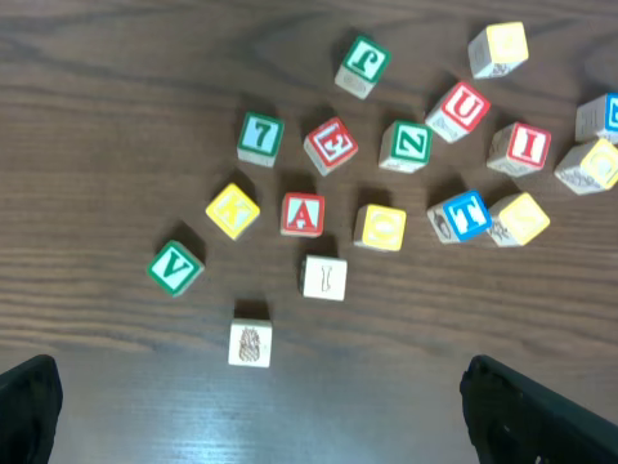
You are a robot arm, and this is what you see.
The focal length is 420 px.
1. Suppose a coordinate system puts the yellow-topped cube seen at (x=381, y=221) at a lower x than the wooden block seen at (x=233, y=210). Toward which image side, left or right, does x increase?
left
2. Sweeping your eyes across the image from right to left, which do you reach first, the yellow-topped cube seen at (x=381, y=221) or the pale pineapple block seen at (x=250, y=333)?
the yellow-topped cube
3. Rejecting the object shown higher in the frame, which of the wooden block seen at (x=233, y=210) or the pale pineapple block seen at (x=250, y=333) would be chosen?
the pale pineapple block
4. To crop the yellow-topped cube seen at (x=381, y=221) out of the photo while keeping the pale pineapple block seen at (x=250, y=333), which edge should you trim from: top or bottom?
top
